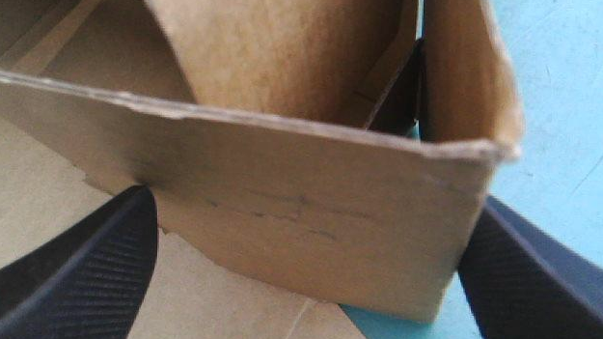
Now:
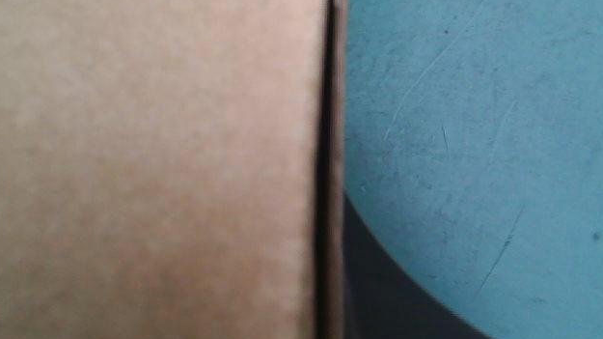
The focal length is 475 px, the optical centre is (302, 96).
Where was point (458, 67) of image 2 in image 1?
[561, 26]
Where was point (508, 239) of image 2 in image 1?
[600, 157]
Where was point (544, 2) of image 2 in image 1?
out of view
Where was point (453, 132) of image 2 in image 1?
[554, 72]
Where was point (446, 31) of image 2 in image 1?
[552, 1]
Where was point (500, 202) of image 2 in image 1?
[594, 128]
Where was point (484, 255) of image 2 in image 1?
[577, 166]
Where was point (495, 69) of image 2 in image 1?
[594, 31]
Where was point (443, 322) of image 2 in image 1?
on the gripper
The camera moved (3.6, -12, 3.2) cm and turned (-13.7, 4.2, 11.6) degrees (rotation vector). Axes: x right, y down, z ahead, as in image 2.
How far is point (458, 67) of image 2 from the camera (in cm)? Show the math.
Same point in image 1: (561, 26)
Lens distortion: small
With the camera's turn undone = (561, 26) rotated by (13.7, -4.2, -11.6) degrees = (504, -142)
Disparity in y = -142 - 67 = -209 px
Pixels from centre = -142 - 96 = -238 px
Depth = (focal length * move down - pixels from centre * move ahead) / disparity = (475 * (-12) - (-238) * 3.2) / (-209) = (-5700 - (-761.6)) / (-209) = -4938.4 / (-209) = 23.6 cm
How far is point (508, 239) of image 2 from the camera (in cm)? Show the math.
Same point in image 1: (600, 157)
Lens distortion: small
With the camera's turn undone = (600, 157) rotated by (13.7, -4.2, -11.6) degrees = (552, -13)
Disparity in y = -13 - 239 = -252 px
Pixels from centre = -13 - 96 = -109 px
Depth = (focal length * move down - pixels from centre * move ahead) / disparity = (475 * (-12) - (-109) * 3.2) / (-252) = (-5700 - (-348.8)) / (-252) = -5351.2 / (-252) = 21.2 cm
